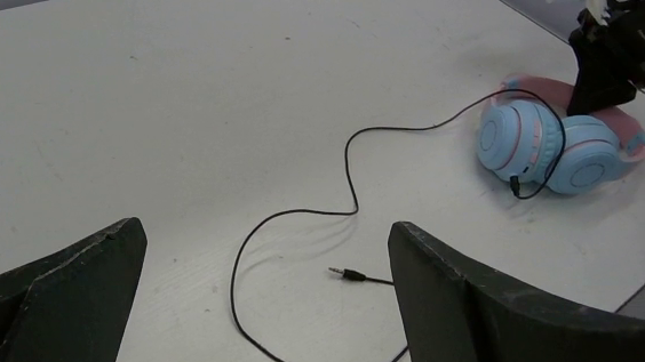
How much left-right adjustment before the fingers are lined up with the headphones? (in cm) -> right 24.1 cm
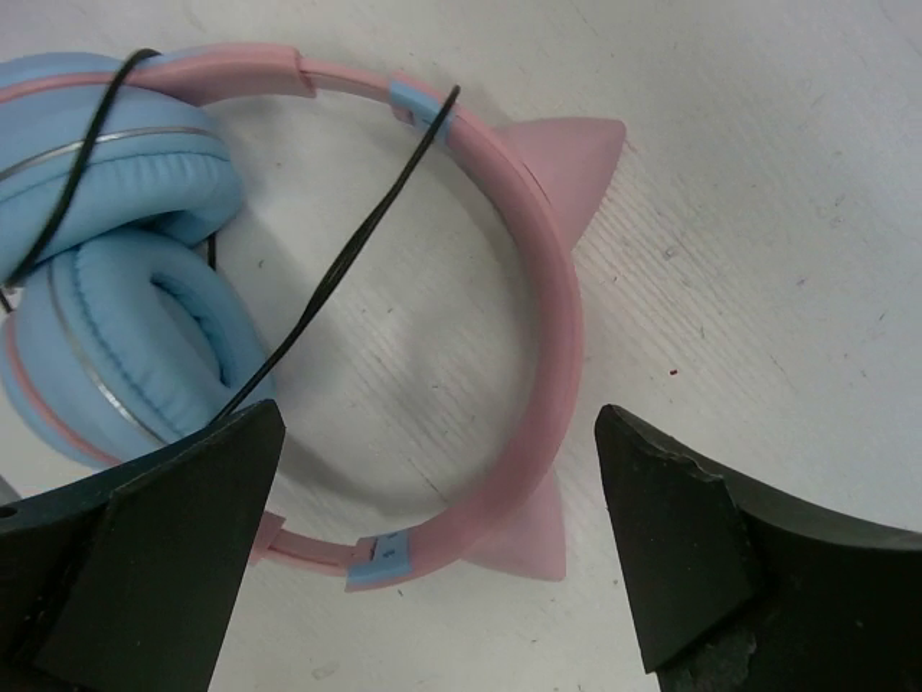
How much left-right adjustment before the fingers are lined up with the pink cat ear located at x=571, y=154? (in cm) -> right 4.4 cm
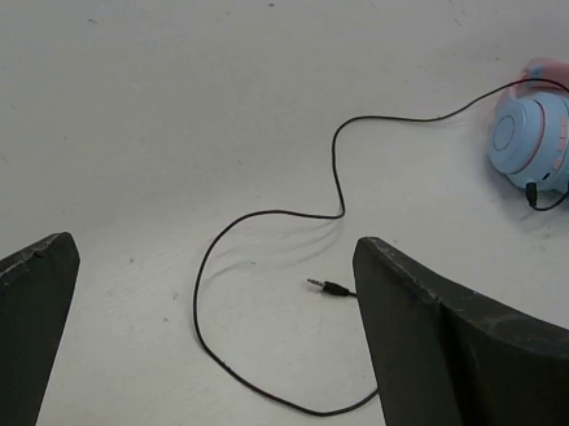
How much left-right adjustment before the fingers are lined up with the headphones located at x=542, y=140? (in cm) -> right 26.5 cm
